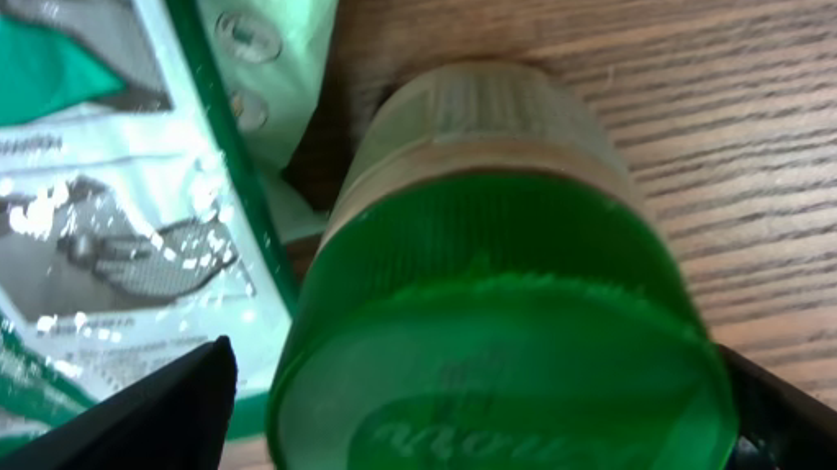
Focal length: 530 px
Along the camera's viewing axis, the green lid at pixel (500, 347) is 0.063m out.
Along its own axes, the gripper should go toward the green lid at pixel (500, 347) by 0.005m to the right and 0.026m up.
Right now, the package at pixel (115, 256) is 0.076m from the gripper tips.
